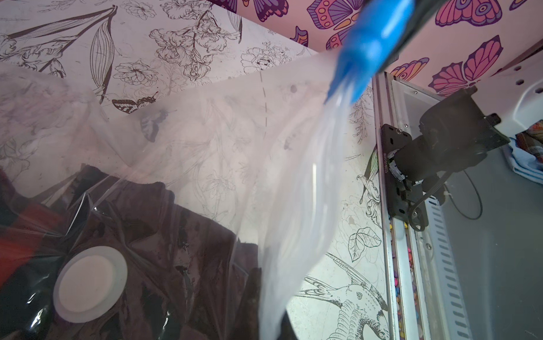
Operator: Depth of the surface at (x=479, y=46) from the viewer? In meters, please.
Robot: 0.468 m
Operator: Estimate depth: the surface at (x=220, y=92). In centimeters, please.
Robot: 35.1 cm
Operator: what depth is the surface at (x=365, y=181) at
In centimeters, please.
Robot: 35.8 cm
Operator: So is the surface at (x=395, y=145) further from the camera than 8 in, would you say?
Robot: yes
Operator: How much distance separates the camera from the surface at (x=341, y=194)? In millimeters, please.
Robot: 330 mm
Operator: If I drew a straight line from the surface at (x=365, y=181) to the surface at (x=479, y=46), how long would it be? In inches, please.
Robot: 17.2 in
